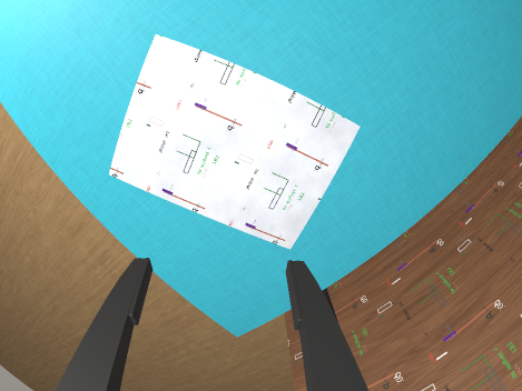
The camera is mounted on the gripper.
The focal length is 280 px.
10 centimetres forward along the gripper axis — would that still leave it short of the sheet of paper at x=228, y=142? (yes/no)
yes
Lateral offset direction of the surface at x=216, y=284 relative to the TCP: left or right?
left
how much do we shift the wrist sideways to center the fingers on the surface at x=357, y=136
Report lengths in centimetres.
right: 17.5 centimetres
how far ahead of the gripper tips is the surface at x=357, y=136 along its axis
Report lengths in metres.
0.227 metres
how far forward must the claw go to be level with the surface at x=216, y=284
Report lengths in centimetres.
18.1 centimetres
